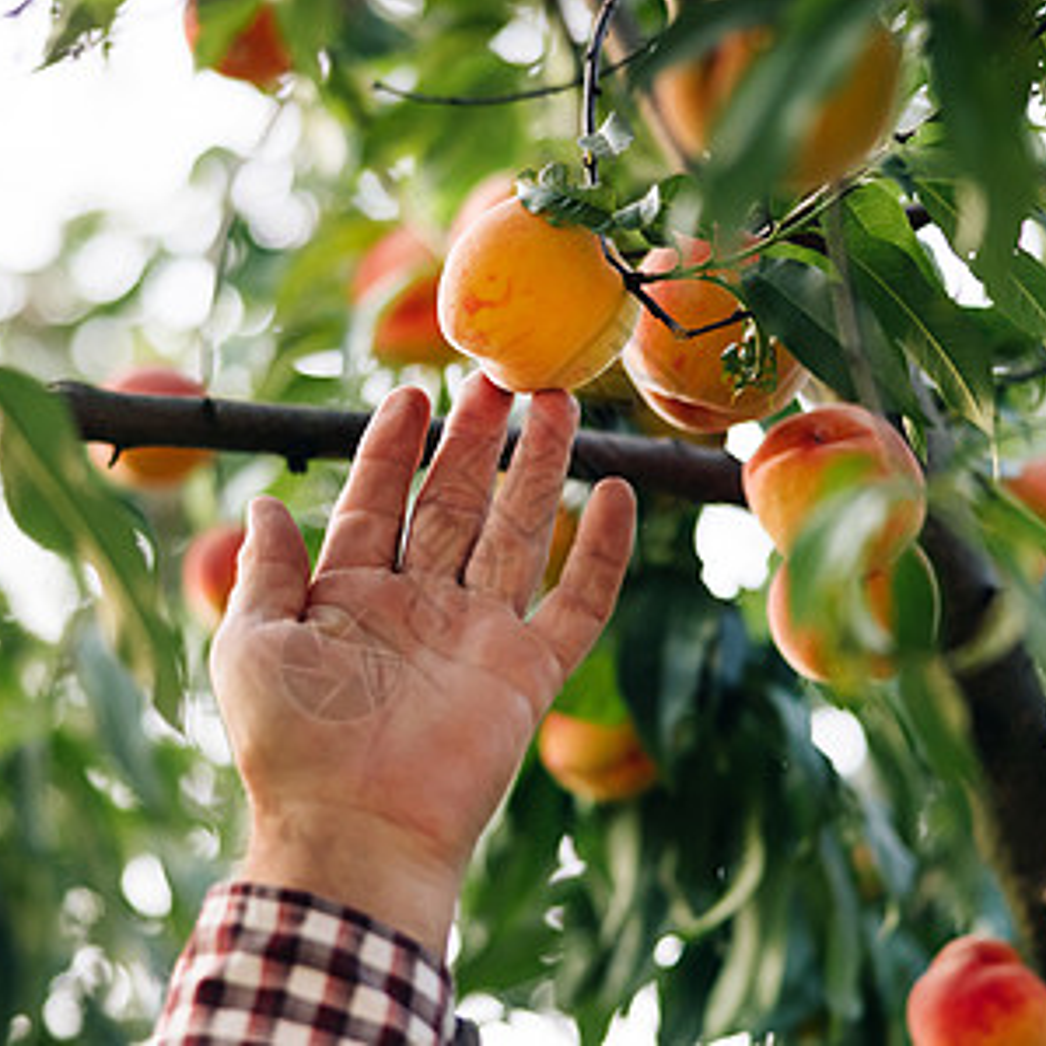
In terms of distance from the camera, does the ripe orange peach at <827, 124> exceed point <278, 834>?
no
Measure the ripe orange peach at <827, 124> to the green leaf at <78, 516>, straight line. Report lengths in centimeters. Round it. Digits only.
25
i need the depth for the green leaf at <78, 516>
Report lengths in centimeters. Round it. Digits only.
91
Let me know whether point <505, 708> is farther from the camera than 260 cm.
no
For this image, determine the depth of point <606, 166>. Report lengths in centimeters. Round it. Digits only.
103
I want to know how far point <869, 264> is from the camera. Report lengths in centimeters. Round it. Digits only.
104
